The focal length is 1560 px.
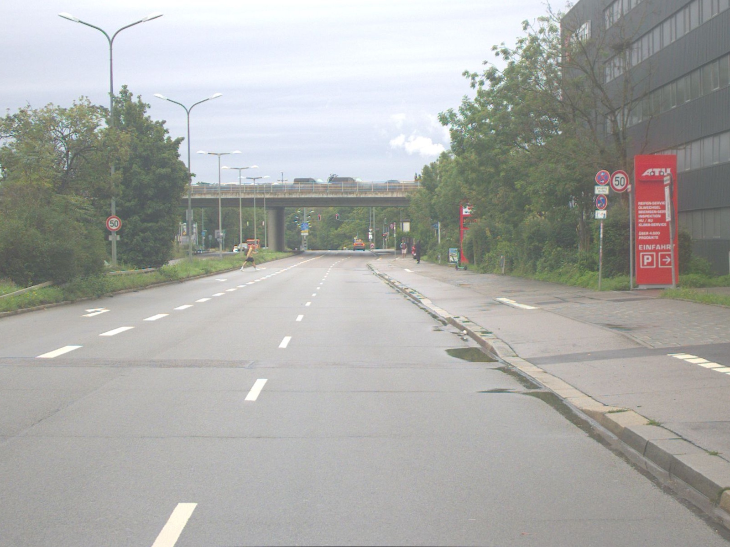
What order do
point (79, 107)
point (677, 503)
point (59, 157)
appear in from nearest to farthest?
point (677, 503) < point (59, 157) < point (79, 107)

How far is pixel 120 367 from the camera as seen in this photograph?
1965 centimetres

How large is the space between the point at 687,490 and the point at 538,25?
46084mm

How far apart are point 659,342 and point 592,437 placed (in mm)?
9691

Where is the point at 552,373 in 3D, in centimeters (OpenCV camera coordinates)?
(229, 121, 1915)

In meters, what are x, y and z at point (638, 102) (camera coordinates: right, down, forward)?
(8.47, -5.28, 48.56)

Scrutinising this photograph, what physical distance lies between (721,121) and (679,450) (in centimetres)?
3778

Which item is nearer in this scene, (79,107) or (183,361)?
(183,361)

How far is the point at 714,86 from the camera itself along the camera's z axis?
4830cm

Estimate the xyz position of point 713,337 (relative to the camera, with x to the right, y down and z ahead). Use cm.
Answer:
(493, 90, 2218)

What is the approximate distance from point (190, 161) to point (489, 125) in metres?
12.6

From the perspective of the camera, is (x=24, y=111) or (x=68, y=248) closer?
(x=68, y=248)

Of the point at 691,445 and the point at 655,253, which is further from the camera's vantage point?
the point at 655,253

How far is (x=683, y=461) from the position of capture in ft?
34.5

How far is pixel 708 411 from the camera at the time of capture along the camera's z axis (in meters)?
13.3

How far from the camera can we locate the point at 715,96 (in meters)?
48.0

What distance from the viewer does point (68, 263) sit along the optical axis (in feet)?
139

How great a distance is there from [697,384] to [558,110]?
41.8 meters

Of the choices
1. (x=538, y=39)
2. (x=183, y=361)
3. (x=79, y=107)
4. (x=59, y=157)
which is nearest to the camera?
(x=183, y=361)

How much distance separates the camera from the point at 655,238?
4146cm

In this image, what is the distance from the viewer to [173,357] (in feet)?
70.8

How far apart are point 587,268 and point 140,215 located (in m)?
23.7

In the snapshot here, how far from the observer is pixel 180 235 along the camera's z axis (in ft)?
217
